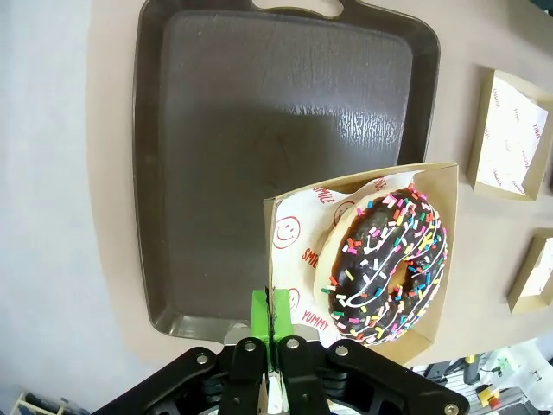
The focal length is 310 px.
pixel of the paper-lined cardboard box:
(294, 233)
